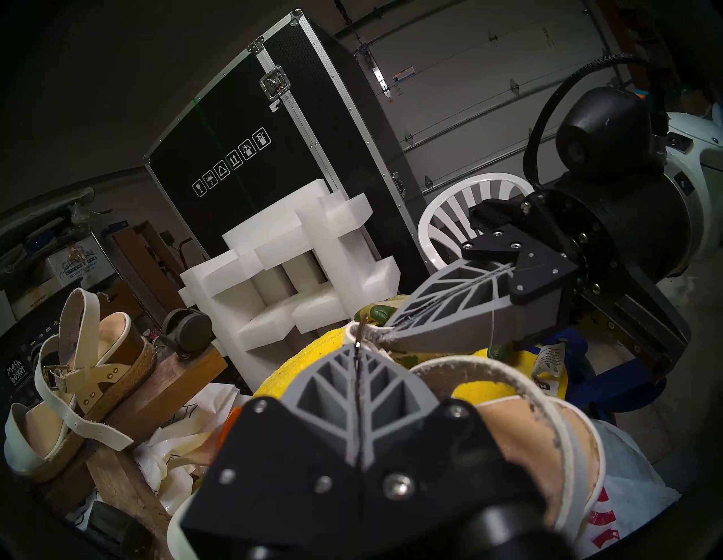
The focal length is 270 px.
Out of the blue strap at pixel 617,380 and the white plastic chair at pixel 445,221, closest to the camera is the blue strap.
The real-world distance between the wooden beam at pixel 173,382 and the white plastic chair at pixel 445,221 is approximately 1042 mm.
